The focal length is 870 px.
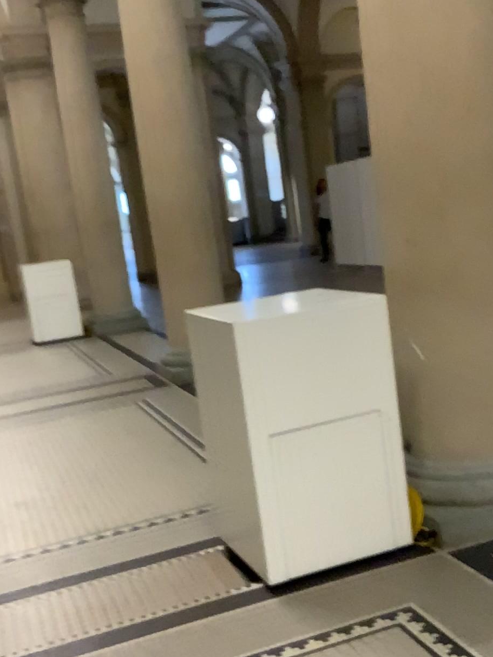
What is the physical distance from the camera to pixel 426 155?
3.28 metres

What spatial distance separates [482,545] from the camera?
3268 millimetres

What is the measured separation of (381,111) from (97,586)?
83.4 inches

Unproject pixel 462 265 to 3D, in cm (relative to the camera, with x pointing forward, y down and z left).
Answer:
(332, -24, -83)

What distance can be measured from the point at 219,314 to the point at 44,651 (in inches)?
50.6

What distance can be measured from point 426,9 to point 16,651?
2669 millimetres

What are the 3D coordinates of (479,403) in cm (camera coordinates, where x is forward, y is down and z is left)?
(340, 29, -92)

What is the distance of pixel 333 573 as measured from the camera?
3193mm

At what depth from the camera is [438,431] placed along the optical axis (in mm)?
3459

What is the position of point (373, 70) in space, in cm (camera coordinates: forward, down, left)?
(330, -96, -48)

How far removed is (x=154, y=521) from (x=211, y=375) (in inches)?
43.9

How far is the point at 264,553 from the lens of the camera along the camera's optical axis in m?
3.15

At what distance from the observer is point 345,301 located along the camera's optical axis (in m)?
3.19

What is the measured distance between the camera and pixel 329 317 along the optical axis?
10.3 feet

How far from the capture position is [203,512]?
4.03 metres

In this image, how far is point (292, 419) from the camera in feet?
10.2
